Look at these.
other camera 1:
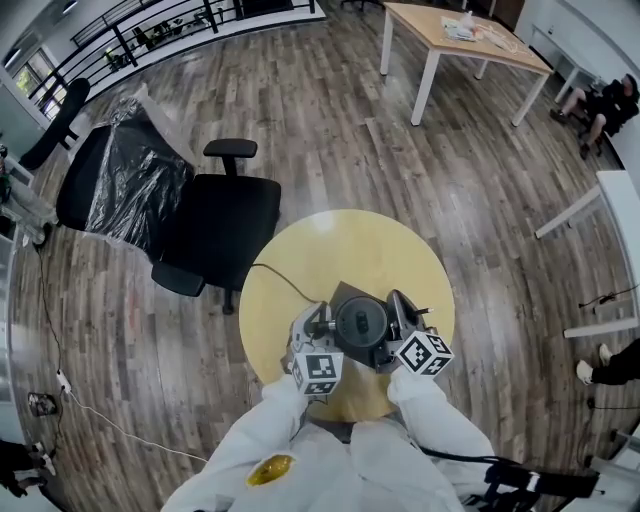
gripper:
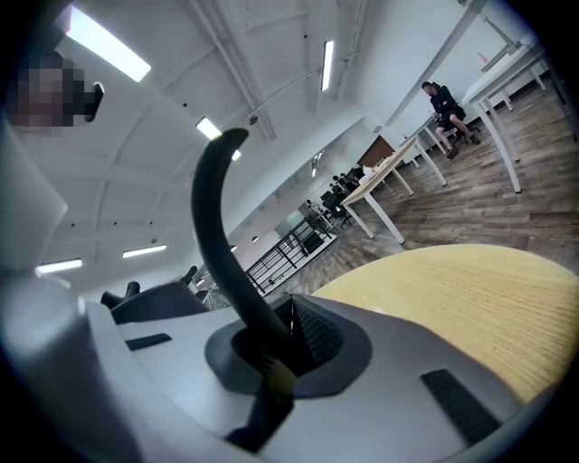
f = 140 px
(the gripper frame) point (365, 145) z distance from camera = 14.1ft.
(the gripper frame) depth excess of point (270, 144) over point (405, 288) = 11.7ft.
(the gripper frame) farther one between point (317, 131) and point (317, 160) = Point (317, 160).
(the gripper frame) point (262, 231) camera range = 17.3ft.
